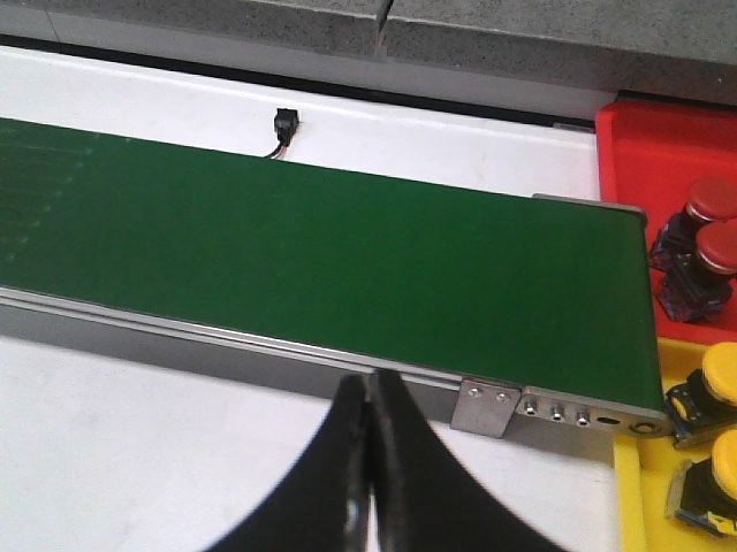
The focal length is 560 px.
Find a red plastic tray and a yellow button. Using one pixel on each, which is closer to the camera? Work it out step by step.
Red plastic tray: at (656, 146), depth: about 52.6 cm
Yellow button: at (717, 374), depth: about 31.0 cm
Compare the depths: 31.0 < 52.6
Closer to the camera: yellow button
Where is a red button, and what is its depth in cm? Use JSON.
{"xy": [712, 196], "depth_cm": 38.9}
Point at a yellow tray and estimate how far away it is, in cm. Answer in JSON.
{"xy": [646, 462], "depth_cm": 35.3}
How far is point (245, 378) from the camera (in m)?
0.386
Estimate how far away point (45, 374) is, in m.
0.394
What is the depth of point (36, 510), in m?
0.342
